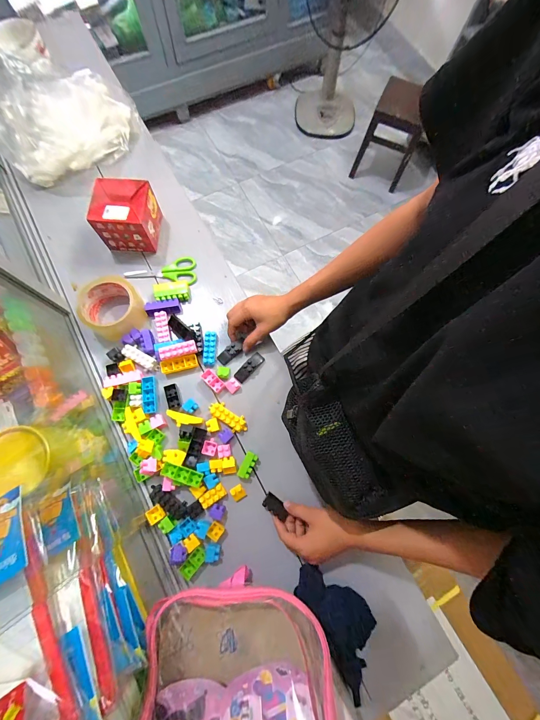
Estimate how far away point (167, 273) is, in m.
0.535
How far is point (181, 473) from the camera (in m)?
0.421
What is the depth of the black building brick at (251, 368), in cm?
49.2
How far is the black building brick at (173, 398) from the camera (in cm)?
47.1
